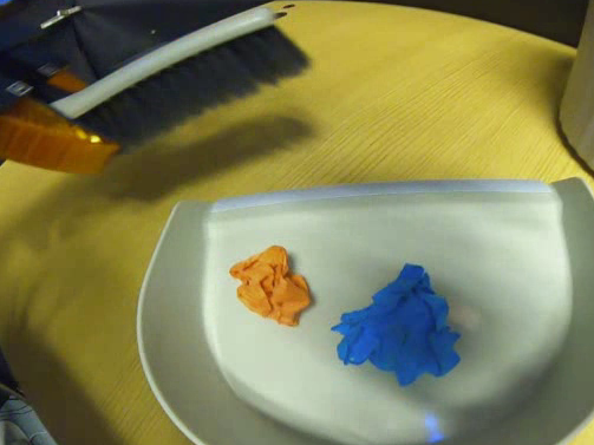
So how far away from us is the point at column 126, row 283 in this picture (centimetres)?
20.4 centimetres.
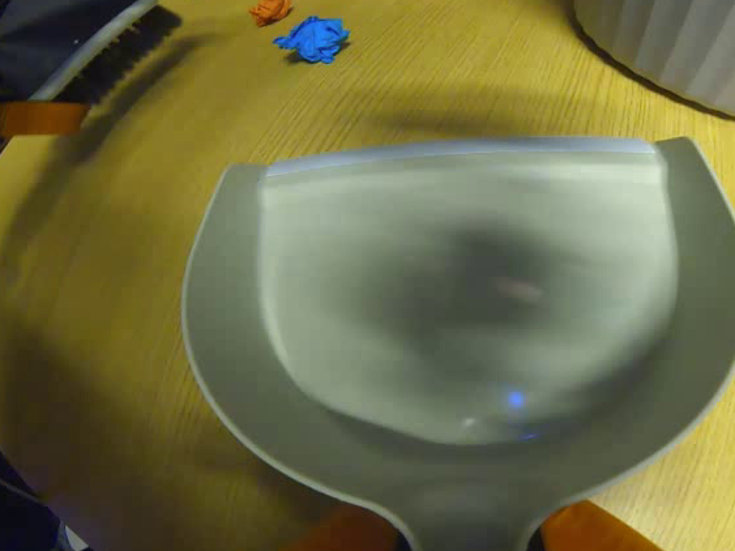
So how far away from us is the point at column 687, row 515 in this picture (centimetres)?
9.4 centimetres.
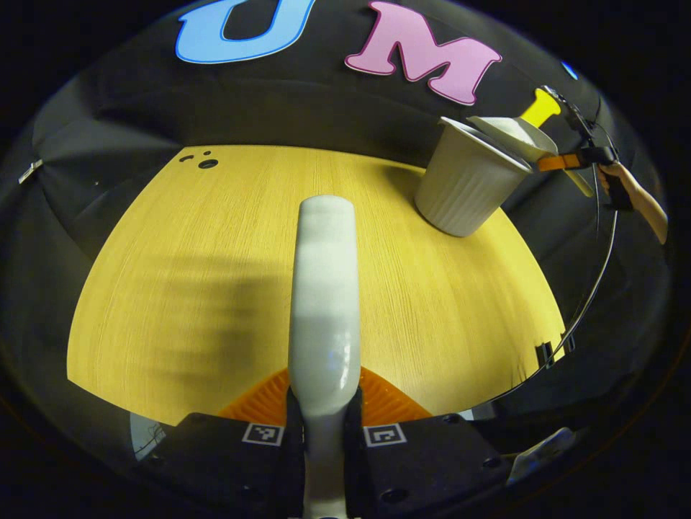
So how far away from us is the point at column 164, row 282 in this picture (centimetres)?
27.2 centimetres.
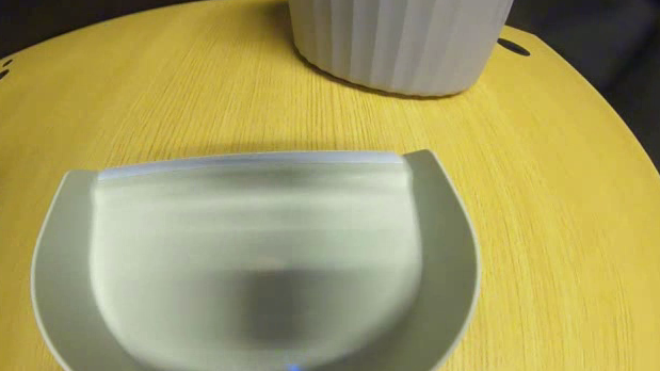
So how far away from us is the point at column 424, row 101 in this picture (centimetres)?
28.0 centimetres.
